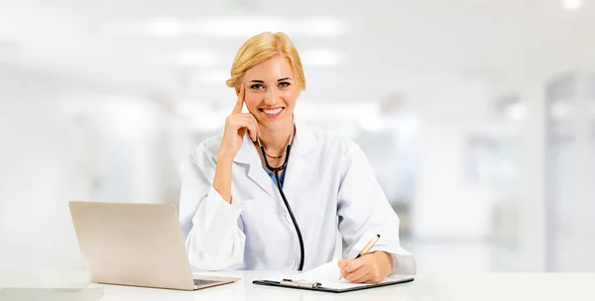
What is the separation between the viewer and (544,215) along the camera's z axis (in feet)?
16.0

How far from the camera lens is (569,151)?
490 centimetres

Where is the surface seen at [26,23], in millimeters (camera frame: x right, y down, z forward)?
(-1653, -777, 4824)

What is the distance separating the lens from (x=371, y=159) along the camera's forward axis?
477 cm

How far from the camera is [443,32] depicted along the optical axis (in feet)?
15.6

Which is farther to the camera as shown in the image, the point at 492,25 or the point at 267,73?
the point at 492,25

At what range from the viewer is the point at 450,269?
15.8 ft

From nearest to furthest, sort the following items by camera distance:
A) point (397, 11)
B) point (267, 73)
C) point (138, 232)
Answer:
point (138, 232), point (267, 73), point (397, 11)

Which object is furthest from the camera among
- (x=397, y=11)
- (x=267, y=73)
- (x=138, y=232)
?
(x=397, y=11)

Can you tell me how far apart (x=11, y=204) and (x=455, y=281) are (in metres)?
3.52

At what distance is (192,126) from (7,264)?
4.62ft

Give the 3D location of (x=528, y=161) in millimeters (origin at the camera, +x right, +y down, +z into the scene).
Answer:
(1412, 70, 4848)

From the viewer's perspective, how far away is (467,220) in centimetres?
485

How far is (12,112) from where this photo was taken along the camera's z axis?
15.7 feet

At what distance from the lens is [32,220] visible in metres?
4.80

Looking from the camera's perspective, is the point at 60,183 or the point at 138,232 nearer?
the point at 138,232

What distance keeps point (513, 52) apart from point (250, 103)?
268 centimetres

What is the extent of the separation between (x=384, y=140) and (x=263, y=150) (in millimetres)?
2241

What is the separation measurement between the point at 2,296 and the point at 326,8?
3.32 m

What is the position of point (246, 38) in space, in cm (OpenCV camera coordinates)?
(-31, -68, 481)

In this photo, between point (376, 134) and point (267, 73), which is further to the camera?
point (376, 134)

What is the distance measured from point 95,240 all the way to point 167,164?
110 inches

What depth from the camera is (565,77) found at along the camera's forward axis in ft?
16.0
